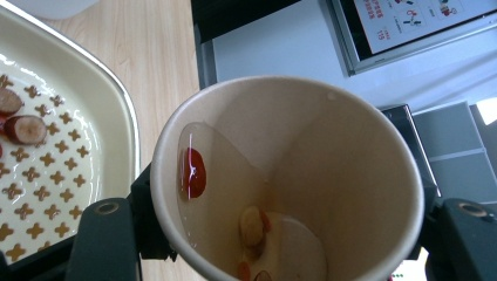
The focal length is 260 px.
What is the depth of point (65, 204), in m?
0.141
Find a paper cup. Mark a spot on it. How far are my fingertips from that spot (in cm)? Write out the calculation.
Where the fingertips would meet: at (268, 155), depth ≈ 11.2 cm
Paper cup: at (287, 176), depth ≈ 12.6 cm
Forward = object depth - fingertip depth = 12.6 - 11.2 = 1.4 cm
Right of the fingertips ≈ 1.1 cm
Down from the fingertips ≈ 1.1 cm
Straight-line distance = sqrt(forward^2 + right^2 + down^2) = sqrt(1.4^2 + 1.1^2 + 1.1^2) = 2.1 cm
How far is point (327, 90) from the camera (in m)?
0.094
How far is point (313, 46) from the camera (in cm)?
150.6
